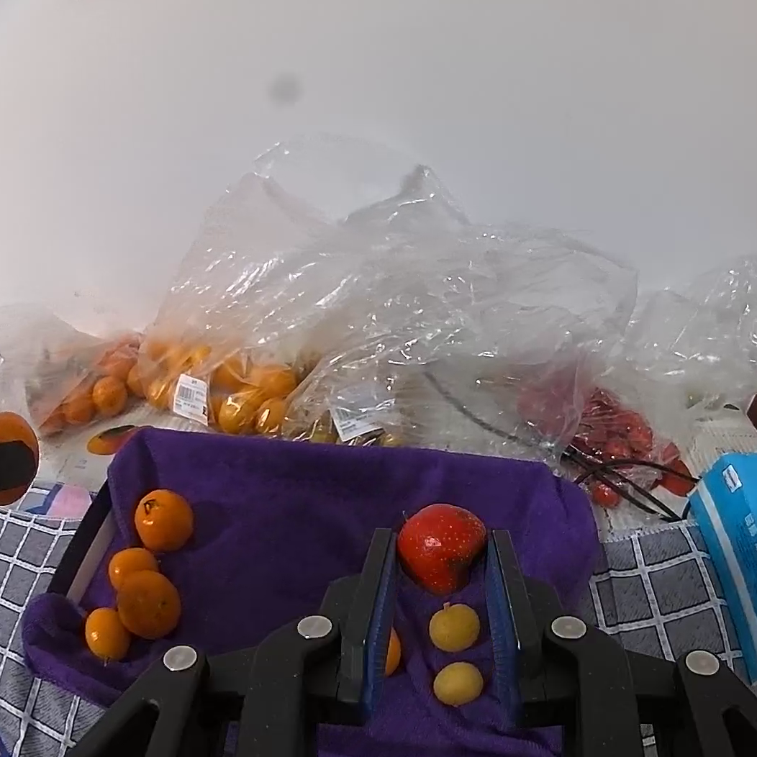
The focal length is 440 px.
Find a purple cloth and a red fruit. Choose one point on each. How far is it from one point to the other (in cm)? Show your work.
Purple cloth: pixel (287, 517), depth: about 29.1 cm
Red fruit: pixel (439, 540), depth: about 10.8 cm
Difference across the image: about 11.1 cm
Depth difference = 29.1 - 10.8 = 18.3 cm
Distance = sqrt(difference across the image^2 + depth difference^2) = sqrt(11.1^2 + 18.3^2) = 21.4 cm
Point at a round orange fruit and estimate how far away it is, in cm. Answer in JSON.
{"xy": [147, 599], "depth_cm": 19.9}
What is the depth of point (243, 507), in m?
0.294
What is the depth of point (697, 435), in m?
0.388
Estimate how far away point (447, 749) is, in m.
0.185
